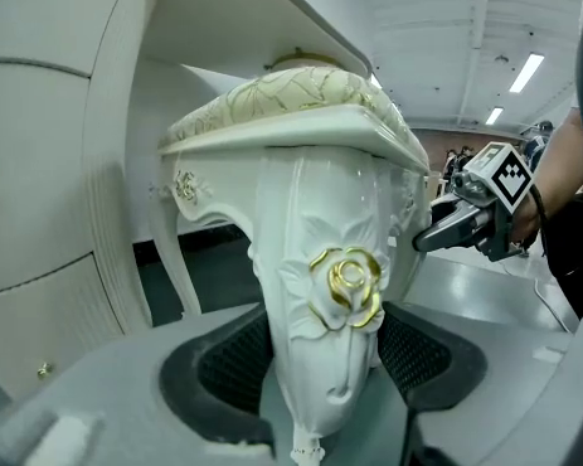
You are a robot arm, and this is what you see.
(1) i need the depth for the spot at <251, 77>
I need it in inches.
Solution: 25.0 in.
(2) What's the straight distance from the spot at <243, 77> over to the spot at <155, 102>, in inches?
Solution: 14.2 in.
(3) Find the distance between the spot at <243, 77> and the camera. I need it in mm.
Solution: 637 mm.
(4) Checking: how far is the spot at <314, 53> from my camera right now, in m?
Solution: 0.423 m.
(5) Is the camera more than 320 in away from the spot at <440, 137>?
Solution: No.
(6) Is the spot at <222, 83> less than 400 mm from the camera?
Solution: No.
